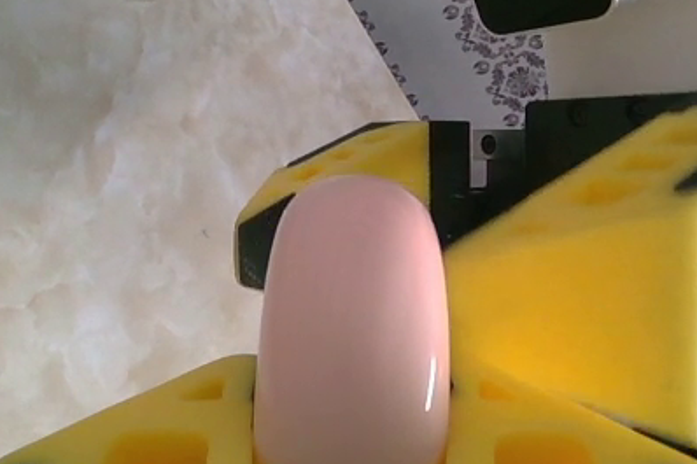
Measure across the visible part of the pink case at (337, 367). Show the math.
Actual span ≈ 2.0 cm
Edge pixels: (256, 367), (449, 367)
Apparent span = 449 − 256 = 193 px
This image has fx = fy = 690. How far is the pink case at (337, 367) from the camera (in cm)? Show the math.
Depth = focal length × actual span / apparent span = 690 × 2.0 / 193 = 7.2 cm
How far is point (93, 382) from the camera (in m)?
0.26
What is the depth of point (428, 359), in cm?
6.8
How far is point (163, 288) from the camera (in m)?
0.30
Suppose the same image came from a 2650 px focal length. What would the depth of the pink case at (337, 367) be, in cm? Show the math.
Depth = focal length × actual span / apparent span = 2650 × 2.0 / 193 = 27.5 cm
